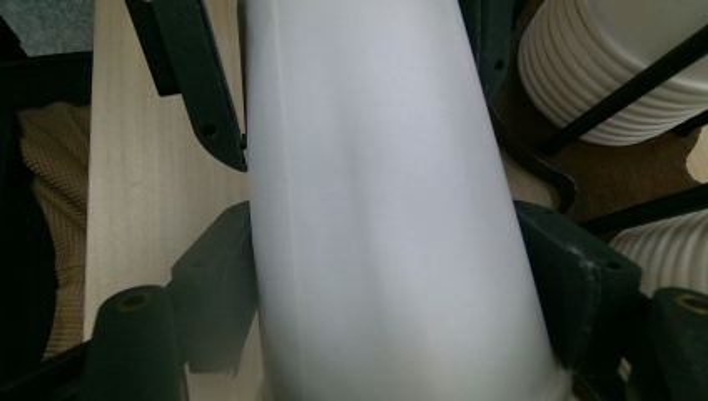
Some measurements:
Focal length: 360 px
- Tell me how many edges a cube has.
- A cube has twelve edges.
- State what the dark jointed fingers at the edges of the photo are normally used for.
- Gripping and holding objects
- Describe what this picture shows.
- A smooth white tapered object sits between dark gripper fingers over a pale wooden surface, with stacks of white rimmed items in a dark rack on the right.
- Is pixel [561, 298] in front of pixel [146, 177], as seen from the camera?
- yes
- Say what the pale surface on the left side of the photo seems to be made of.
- It seems to be made of light-coloured wood.
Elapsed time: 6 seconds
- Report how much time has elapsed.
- 6 seconds have elapsed.
